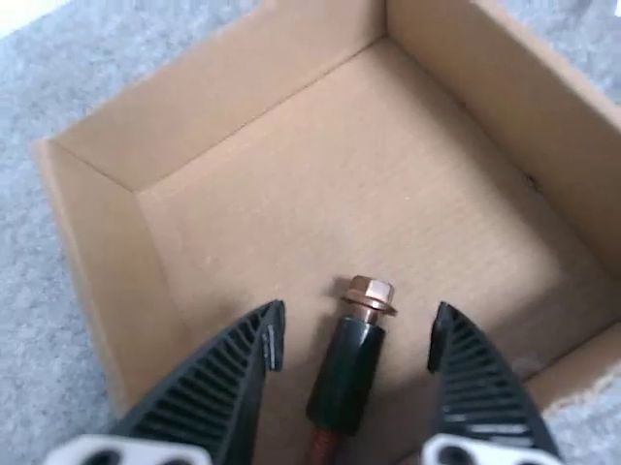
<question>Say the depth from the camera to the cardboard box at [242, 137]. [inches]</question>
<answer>It's 8.0 inches away.</answer>
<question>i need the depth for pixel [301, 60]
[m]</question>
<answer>That's 0.186 metres.</answer>
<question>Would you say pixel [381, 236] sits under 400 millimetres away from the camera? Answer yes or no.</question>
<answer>yes</answer>
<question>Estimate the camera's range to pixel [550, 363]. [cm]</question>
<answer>14.5 centimetres, roughly.</answer>
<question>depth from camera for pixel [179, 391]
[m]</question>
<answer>0.089 metres.</answer>
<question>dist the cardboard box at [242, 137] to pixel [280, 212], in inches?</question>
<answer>Best guess: 1.7 inches.</answer>
